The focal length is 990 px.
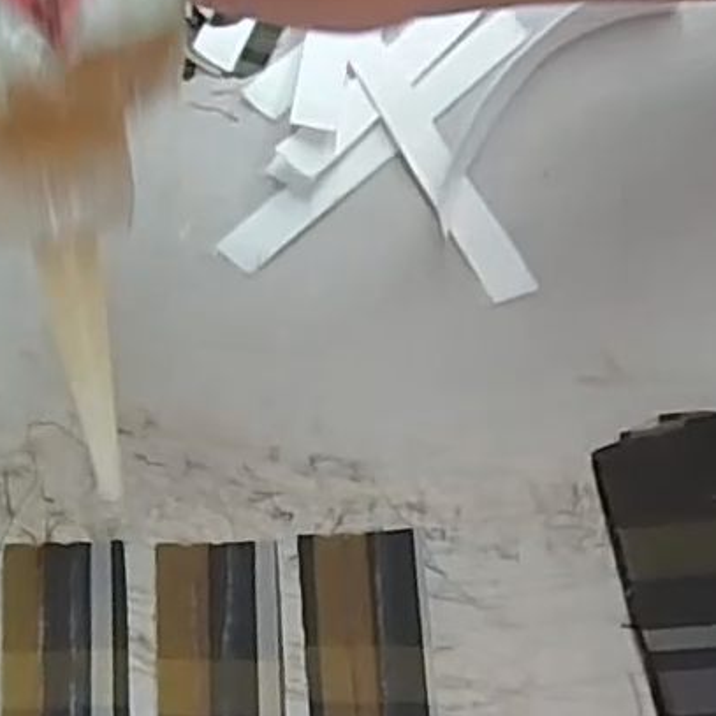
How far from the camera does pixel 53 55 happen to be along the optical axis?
164 mm

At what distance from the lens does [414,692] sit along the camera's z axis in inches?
9.68

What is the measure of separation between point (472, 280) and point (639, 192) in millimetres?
67

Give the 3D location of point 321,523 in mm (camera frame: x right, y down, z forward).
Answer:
(-10, 44, 267)

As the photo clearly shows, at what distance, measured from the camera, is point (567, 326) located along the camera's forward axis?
31.4cm

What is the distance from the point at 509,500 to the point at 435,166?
0.372 ft

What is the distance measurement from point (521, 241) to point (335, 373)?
0.244ft

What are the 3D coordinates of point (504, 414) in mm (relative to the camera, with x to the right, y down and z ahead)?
(40, 17, 296)

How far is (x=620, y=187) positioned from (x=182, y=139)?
138 mm

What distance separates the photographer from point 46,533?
0.819ft

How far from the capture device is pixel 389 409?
290 millimetres

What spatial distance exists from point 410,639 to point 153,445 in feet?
0.283

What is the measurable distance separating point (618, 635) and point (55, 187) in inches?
7.03

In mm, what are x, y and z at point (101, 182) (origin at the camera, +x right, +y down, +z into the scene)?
(-47, -31, 184)

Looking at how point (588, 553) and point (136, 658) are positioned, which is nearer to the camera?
point (136, 658)

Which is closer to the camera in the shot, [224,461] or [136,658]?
[136,658]

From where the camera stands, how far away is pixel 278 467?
274mm

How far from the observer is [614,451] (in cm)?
29.0

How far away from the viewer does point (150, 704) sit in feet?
0.753

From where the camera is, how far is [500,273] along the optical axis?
12.64 inches
